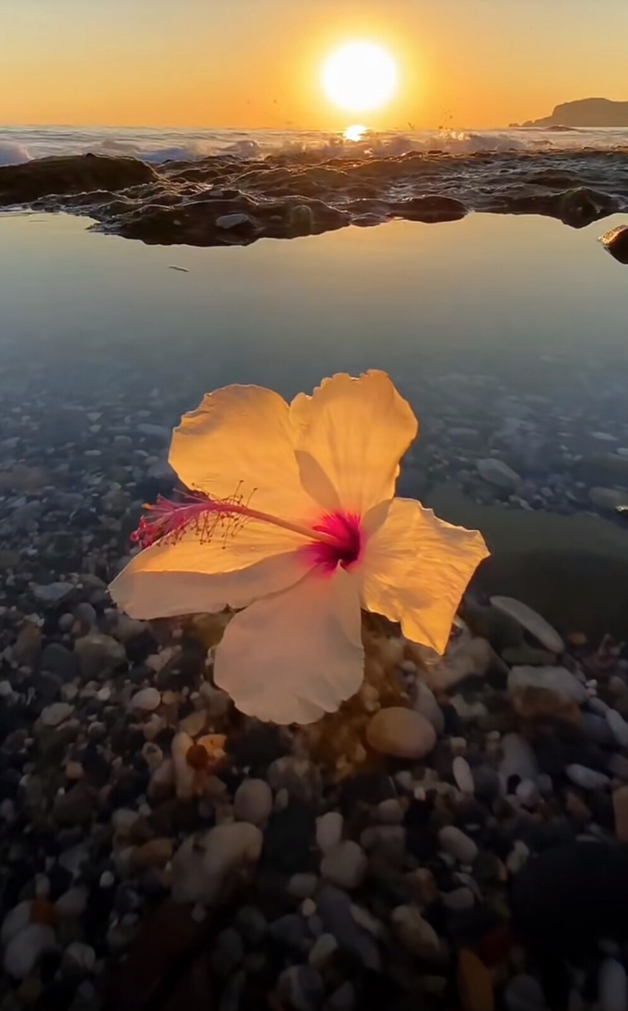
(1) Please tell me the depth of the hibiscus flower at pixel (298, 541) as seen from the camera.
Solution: 32.5 centimeters
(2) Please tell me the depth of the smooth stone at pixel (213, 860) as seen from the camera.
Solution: 29.0 centimeters
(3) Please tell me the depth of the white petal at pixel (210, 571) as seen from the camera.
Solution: 31.6 centimeters
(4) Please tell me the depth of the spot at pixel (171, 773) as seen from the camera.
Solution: 31.3 centimeters
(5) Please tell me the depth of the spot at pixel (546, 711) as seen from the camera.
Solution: 32.7 centimeters
